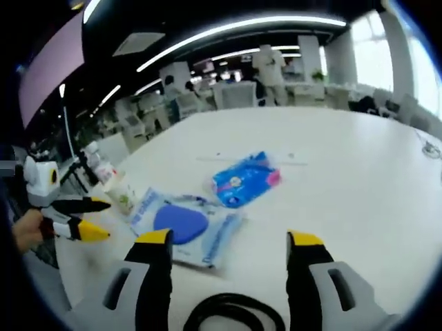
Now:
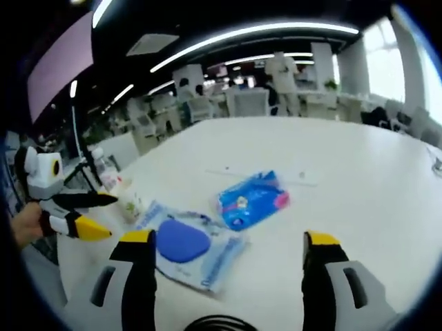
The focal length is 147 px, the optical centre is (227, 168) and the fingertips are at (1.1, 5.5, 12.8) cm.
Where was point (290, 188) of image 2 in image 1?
[280, 167]
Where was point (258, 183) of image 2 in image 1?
[250, 164]
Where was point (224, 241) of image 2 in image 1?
[221, 219]
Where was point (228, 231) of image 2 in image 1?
[224, 209]
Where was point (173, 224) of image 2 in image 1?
[170, 209]
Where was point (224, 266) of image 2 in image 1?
[223, 242]
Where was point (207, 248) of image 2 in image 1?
[205, 227]
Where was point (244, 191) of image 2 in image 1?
[236, 171]
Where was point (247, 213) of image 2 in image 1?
[241, 192]
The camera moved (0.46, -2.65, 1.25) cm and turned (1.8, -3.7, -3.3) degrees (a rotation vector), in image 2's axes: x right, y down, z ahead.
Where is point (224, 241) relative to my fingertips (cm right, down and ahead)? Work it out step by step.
In image 1: (221, 219)
Lens distortion: too large to triangulate
Estimated depth ≈ 20.4 cm
Right of the camera ≈ -0.6 cm
Down from the camera ≈ 11.3 cm
From the fingertips = (right, down, depth) − fingertips = (-0.6, 11.3, 20.4) − (1.1, 5.5, 12.8) = (-1.7, 5.8, 7.6) cm
Between the fingers? no
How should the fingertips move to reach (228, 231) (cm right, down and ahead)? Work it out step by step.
In image 1: (224, 209)
Lens distortion: too large to triangulate
Estimated depth ≈ 21.8 cm
Right of the camera ≈ 0.0 cm
Down from the camera ≈ 10.1 cm
From the fingertips = (right, down, depth) − fingertips = (0.0, 10.1, 21.8) − (1.1, 5.5, 12.8) = (-1.1, 4.6, 9.0) cm
Between the fingers? no
